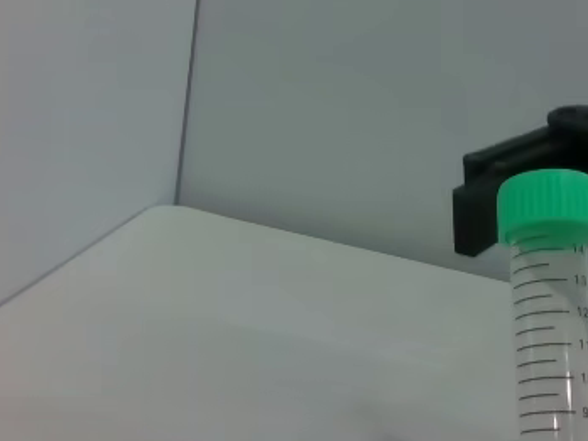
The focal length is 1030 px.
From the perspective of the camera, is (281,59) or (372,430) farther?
(281,59)

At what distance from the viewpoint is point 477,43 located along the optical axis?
765 millimetres

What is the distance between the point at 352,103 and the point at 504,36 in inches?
5.04

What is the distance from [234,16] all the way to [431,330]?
296 mm

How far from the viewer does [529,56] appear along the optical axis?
758 mm

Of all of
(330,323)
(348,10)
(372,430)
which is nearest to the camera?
(372,430)

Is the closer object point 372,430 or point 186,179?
point 372,430

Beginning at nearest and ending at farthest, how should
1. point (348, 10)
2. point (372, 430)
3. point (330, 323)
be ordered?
point (372, 430), point (330, 323), point (348, 10)

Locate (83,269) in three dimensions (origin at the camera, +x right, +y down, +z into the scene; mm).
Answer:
(-142, 33, 704)

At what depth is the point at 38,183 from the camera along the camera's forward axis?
634 millimetres

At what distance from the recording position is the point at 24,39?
0.576 m

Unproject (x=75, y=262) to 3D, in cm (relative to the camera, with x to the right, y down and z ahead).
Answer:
(-15.0, 2.9, 71.4)

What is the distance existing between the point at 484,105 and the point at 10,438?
1.423 feet

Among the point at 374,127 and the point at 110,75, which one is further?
the point at 374,127

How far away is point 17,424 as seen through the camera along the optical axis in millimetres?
522

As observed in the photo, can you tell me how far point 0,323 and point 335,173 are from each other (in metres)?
0.310

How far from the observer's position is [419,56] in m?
0.779

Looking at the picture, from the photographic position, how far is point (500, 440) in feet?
1.899

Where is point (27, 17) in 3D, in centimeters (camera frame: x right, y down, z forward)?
(-14.7, -11.3, 57.4)

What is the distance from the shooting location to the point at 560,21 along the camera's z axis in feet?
2.442

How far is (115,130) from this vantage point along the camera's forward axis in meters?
0.722

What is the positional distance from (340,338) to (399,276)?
132 millimetres
